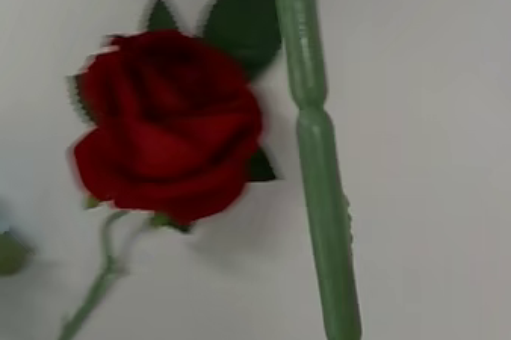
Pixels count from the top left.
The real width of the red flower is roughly 8 cm.
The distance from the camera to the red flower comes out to 26 cm.
